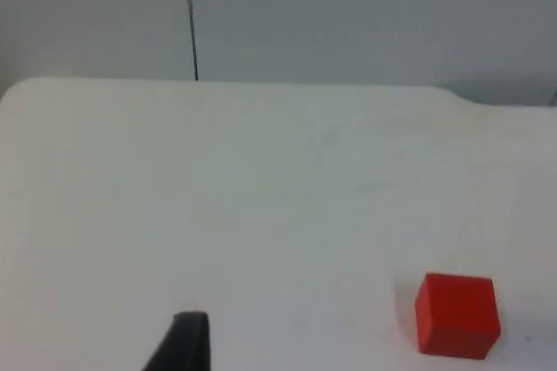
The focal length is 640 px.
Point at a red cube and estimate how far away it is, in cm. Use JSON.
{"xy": [456, 305], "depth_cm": 48.1}
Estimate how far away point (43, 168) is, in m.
0.649
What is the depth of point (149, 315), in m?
0.533
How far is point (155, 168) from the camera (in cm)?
64.7
